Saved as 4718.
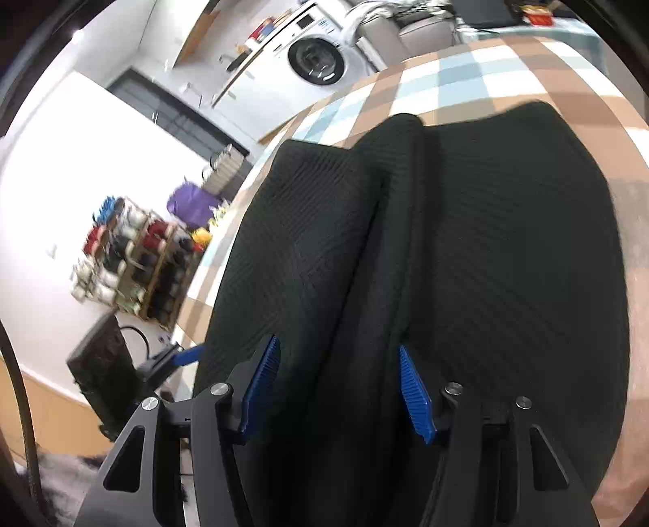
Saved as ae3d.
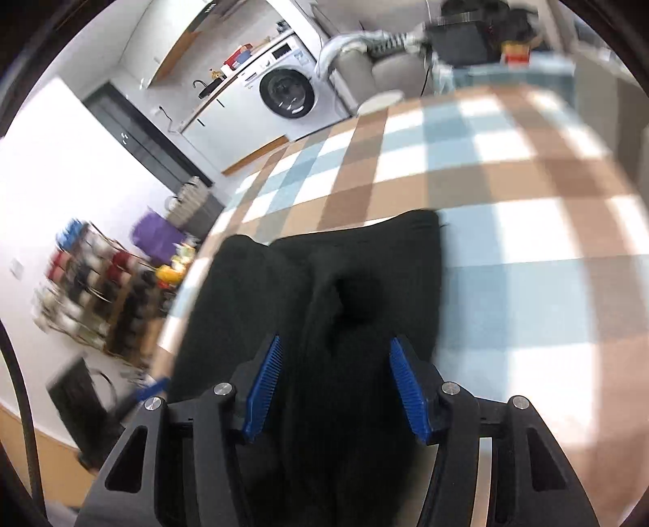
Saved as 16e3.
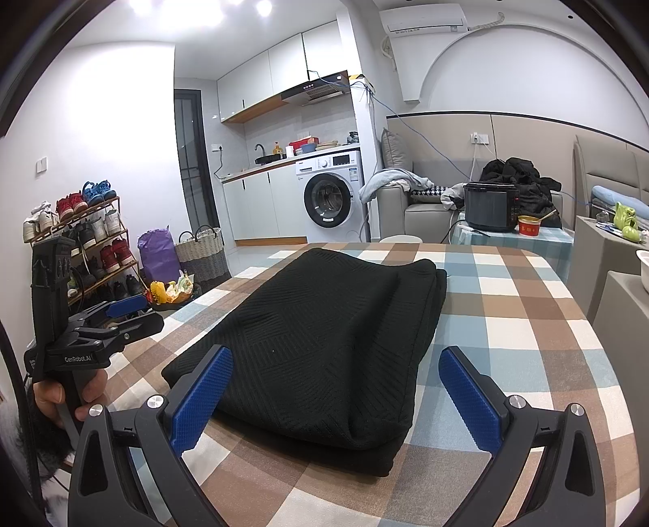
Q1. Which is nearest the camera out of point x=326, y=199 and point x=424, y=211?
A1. point x=424, y=211

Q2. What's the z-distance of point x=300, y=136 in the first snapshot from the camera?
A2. 490 millimeters

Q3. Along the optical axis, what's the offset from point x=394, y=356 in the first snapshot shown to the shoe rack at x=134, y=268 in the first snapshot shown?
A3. 1148 millimeters

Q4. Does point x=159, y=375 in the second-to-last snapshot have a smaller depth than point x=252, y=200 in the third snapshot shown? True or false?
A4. true

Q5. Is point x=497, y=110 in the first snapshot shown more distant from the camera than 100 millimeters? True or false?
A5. true

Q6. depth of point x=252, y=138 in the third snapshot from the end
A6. 2891 millimeters

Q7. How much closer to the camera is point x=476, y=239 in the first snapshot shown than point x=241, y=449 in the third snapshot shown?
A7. 36 millimeters

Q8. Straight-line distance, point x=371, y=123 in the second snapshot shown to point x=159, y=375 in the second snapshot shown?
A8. 646 millimeters

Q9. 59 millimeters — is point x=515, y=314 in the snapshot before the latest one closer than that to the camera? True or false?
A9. false

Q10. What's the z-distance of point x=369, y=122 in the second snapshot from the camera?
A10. 428 millimeters

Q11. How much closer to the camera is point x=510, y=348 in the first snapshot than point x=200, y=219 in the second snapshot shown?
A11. 1446 millimeters

